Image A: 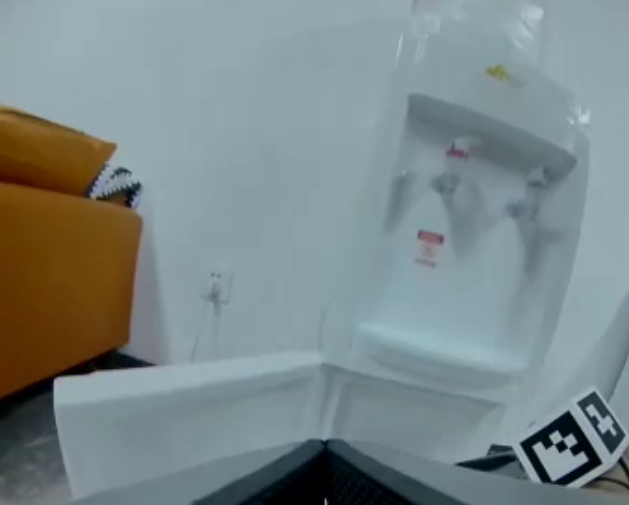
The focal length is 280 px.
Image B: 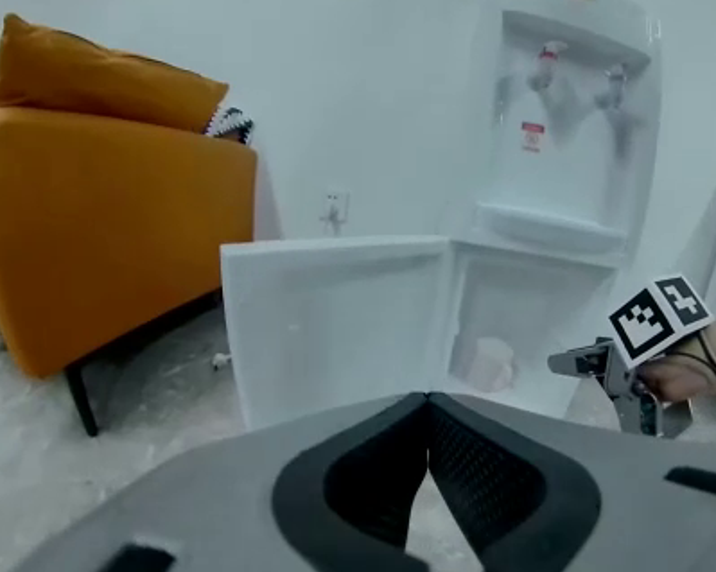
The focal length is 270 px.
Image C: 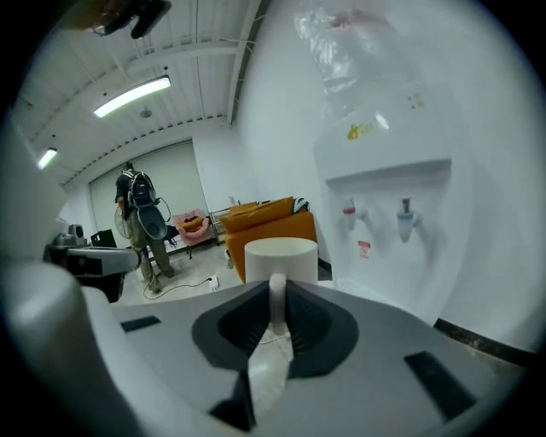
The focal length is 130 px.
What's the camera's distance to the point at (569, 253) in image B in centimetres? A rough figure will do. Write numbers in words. Thirty centimetres.
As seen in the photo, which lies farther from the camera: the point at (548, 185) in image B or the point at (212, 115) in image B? The point at (212, 115) in image B.
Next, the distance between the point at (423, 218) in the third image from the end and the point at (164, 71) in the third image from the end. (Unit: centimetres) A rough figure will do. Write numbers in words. Eighty-eight centimetres.
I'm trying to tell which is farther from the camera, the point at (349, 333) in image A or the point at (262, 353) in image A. The point at (262, 353) in image A.
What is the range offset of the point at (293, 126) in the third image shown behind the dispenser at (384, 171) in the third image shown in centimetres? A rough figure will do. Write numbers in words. Seventy-two centimetres.
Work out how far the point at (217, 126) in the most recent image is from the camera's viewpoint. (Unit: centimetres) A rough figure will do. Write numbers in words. Two hundred fifty-four centimetres.
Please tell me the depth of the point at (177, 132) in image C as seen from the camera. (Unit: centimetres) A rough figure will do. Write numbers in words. Two hundred twenty-three centimetres.
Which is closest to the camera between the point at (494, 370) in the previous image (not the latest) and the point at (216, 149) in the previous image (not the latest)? The point at (494, 370) in the previous image (not the latest).
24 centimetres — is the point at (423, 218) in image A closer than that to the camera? No.
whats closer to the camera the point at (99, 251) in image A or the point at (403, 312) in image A The point at (403, 312) in image A.
